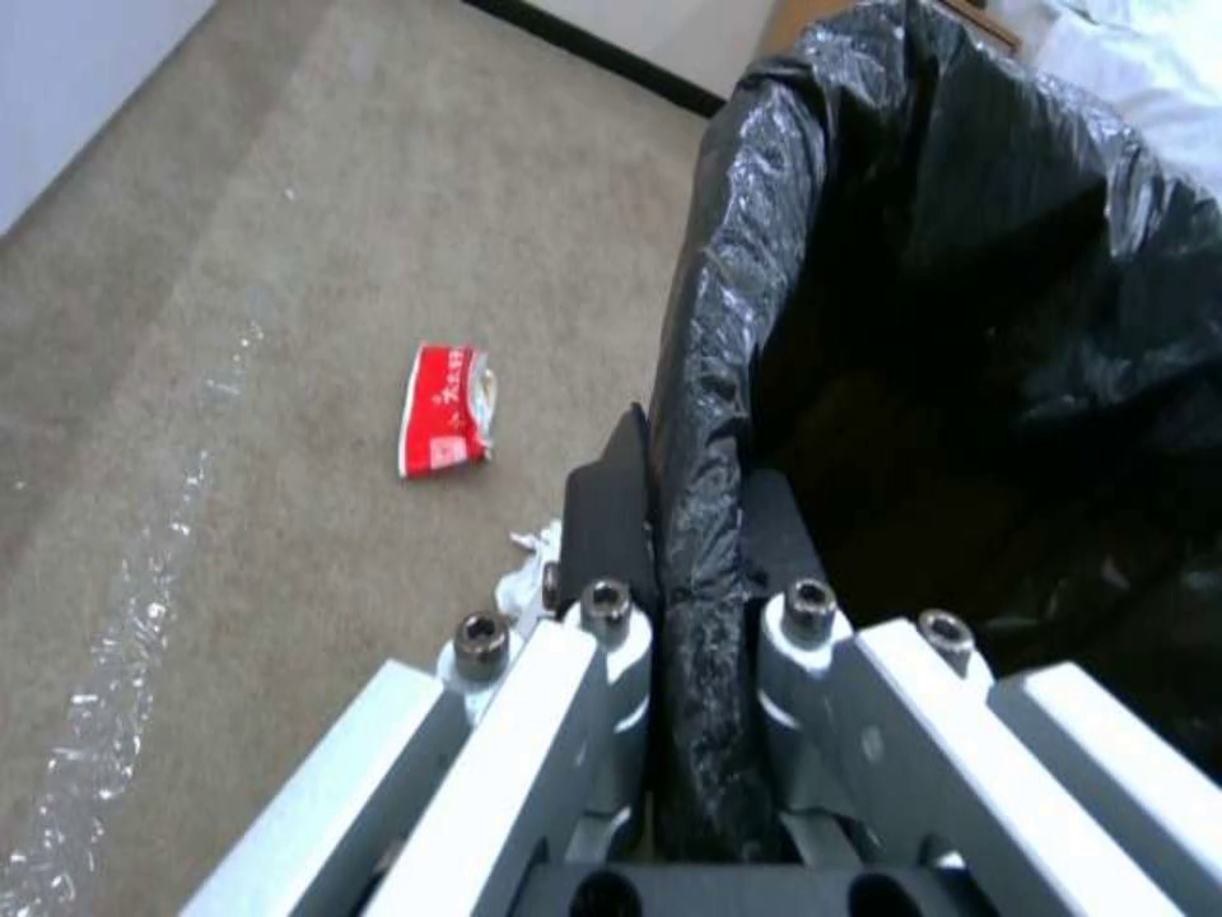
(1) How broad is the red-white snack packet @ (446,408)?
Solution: Approx. 9.5 centimeters.
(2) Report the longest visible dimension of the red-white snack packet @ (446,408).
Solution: Approx. 14.4 centimeters.
